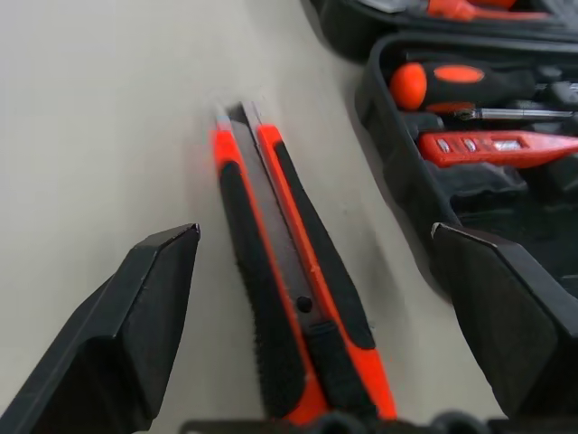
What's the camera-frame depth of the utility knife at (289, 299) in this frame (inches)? Roughly 4.5 inches from the viewpoint.
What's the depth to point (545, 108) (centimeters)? Point (545, 108) sits about 19.2 centimeters away.
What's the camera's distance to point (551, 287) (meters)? 0.064 meters, roughly.
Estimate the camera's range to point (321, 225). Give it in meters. That's 0.132 meters.
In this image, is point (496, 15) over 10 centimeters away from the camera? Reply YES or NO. YES
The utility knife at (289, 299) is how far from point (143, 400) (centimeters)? It's about 5.7 centimeters.
